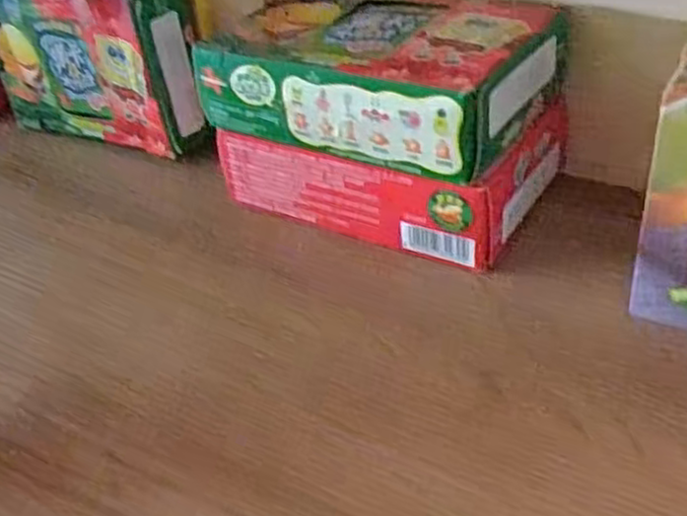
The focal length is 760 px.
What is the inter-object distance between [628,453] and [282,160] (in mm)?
186

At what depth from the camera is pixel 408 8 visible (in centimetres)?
34.4

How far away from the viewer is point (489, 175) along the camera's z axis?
0.977 ft

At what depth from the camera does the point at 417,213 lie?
0.314m

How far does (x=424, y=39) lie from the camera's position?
0.310 m

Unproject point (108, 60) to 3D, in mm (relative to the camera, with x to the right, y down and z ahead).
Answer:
(-125, -105, 396)

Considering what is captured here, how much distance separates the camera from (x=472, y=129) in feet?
0.919

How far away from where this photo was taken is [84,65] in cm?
41.4

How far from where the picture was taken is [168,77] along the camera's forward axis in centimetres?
38.4

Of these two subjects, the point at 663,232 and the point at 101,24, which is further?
the point at 101,24

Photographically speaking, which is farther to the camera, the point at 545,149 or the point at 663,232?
the point at 545,149

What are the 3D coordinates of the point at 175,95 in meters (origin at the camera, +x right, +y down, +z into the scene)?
(-0.087, -0.085, 0.391)

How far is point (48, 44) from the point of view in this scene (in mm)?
416

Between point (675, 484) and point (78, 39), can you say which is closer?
point (675, 484)

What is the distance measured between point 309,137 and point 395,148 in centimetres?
4.2

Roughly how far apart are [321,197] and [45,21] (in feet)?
0.631

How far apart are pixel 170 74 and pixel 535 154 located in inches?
7.32

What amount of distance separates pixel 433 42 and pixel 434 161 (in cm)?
5.1

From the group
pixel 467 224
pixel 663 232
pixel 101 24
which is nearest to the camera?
pixel 663 232

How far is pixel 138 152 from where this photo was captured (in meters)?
0.426

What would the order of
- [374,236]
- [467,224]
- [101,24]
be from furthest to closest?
1. [101,24]
2. [374,236]
3. [467,224]

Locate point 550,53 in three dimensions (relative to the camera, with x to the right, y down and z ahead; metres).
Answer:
(0.086, -0.085, 0.321)
